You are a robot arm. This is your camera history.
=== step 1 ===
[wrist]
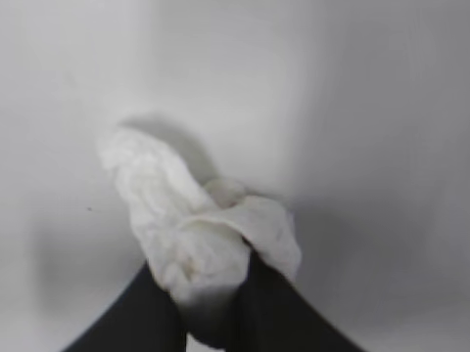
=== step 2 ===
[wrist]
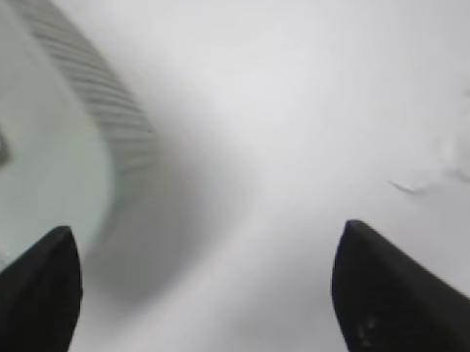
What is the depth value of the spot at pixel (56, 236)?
About 0.108 m
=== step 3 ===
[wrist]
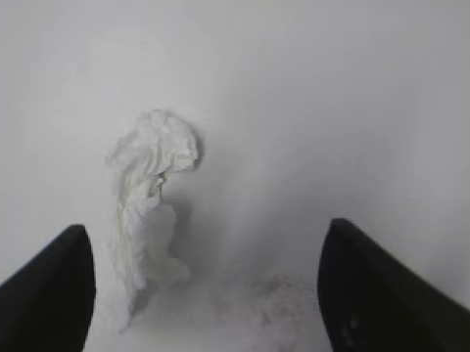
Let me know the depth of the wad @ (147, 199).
About 0.196 m
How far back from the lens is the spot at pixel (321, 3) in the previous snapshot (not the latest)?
About 0.321 m
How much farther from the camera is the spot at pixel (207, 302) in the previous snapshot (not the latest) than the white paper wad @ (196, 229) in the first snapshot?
0.235 m
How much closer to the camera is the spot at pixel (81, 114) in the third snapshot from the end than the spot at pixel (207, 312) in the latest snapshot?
0.082 m
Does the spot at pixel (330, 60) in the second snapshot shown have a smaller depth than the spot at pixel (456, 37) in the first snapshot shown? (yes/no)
No
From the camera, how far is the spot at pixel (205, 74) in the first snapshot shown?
About 0.113 m
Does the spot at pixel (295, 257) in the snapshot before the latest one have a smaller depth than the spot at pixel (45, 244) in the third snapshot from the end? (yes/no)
No
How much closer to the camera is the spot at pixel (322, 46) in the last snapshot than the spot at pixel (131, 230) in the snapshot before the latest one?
0.157 m
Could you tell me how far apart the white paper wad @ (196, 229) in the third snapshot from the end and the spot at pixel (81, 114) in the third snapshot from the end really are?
About 0.042 m
